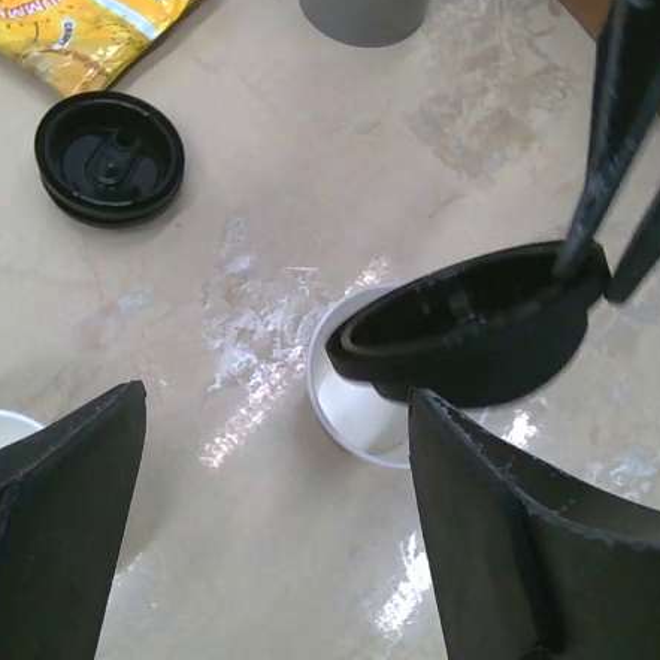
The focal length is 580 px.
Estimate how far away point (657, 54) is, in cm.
12.2
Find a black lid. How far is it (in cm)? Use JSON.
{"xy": [109, 153], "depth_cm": 37.8}
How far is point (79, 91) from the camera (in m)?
0.393
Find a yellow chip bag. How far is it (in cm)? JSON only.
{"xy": [73, 11], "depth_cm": 41.0}
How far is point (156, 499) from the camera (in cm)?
32.9
